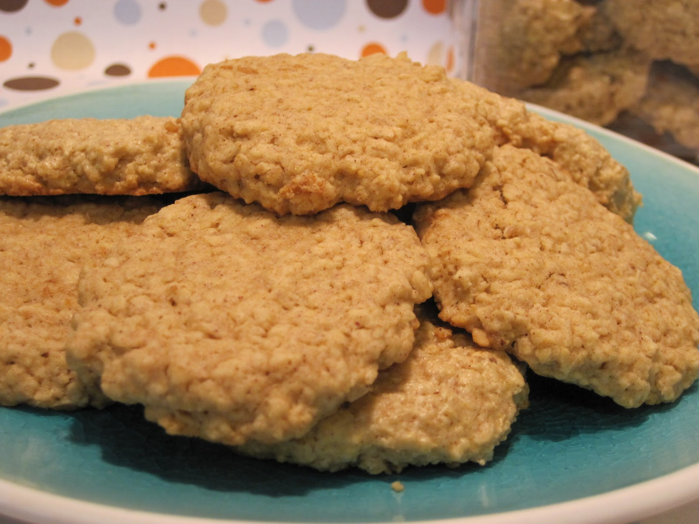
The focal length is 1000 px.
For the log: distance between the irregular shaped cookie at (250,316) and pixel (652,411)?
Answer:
3.5 inches.
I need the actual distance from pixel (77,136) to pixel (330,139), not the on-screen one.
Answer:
2.2 inches.
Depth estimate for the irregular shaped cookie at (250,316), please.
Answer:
7.8 inches.
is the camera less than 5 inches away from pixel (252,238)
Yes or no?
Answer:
No.
